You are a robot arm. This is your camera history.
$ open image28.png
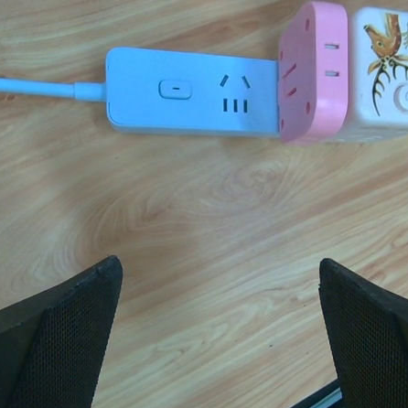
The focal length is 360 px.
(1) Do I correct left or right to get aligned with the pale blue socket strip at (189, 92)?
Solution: left
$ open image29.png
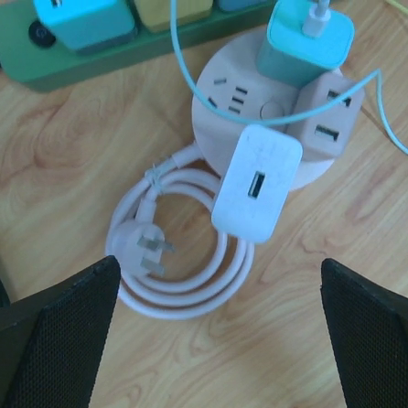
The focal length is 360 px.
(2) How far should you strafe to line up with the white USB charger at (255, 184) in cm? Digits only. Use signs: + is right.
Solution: +1.7
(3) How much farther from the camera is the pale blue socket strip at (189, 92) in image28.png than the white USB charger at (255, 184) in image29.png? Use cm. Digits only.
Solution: 2.9
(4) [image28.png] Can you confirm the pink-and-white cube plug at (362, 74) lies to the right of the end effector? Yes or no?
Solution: Yes.
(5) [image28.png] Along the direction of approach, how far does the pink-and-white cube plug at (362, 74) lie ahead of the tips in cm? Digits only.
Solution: 8.1
